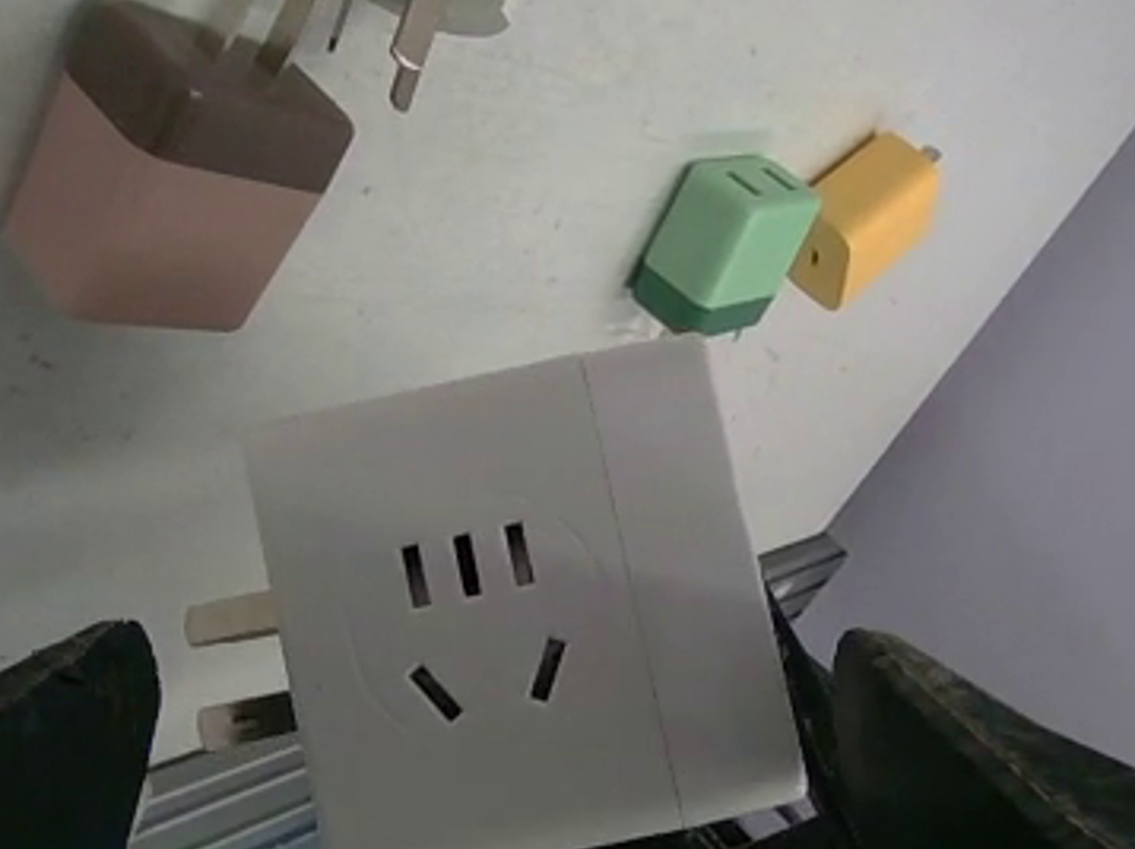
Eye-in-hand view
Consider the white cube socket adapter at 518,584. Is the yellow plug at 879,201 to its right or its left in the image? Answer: right
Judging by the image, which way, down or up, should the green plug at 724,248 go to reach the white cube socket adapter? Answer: down
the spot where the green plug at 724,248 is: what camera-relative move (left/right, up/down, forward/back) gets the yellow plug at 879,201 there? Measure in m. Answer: 0.057 left, 0.027 down, 0.054 back
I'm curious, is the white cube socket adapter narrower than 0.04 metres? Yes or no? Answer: No
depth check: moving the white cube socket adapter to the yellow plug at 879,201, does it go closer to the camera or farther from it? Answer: farther
